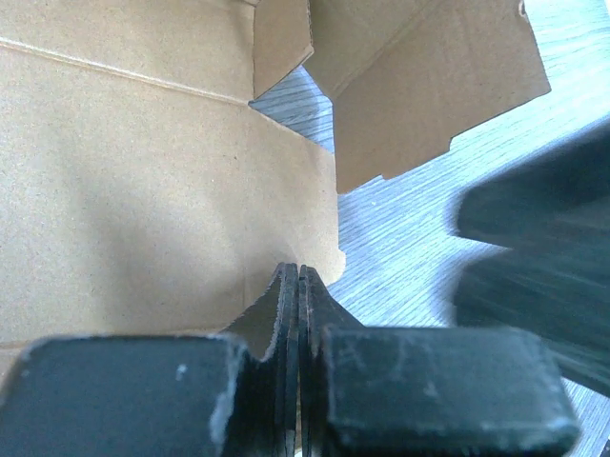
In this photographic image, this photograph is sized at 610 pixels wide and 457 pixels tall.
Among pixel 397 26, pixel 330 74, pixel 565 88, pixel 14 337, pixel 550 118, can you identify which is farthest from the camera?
pixel 565 88

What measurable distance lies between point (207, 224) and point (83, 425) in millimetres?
114

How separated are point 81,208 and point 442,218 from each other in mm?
177

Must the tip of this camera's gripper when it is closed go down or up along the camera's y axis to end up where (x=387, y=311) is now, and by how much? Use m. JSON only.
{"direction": "down", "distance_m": 0.021}

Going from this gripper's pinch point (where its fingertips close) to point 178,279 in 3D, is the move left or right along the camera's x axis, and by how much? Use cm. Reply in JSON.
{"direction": "left", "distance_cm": 4.2}

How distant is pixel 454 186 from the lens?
0.224 m

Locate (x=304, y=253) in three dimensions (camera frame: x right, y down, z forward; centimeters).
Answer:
(-0.1, 1.0, 16.1)

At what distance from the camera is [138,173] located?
130mm

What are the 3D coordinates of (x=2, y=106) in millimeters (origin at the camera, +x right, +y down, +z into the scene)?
(-92, -38, 113)

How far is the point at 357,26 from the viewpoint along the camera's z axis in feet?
0.476

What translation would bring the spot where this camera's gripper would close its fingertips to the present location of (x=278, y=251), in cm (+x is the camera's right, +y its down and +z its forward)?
(-0.8, -0.9, 0.5)

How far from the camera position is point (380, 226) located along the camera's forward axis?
0.187 metres

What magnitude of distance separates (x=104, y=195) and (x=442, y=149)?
112mm

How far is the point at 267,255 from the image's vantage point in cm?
15.2

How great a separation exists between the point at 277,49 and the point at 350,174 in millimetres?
57

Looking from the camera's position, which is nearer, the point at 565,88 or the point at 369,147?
the point at 369,147

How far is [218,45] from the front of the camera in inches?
6.04

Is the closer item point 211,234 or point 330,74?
point 211,234

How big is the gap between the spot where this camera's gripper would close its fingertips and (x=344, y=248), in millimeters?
33

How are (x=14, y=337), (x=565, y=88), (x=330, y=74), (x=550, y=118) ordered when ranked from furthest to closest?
(x=565, y=88) > (x=550, y=118) > (x=330, y=74) > (x=14, y=337)

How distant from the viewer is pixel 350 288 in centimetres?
17.2

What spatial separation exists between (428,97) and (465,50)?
0.017 metres

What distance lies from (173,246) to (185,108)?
0.053 metres

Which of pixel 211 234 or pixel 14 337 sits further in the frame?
pixel 211 234

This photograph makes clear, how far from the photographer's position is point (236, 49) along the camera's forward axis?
0.158m

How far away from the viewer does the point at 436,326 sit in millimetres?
197

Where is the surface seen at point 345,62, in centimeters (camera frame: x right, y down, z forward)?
(1.7, -7.2, 15.9)
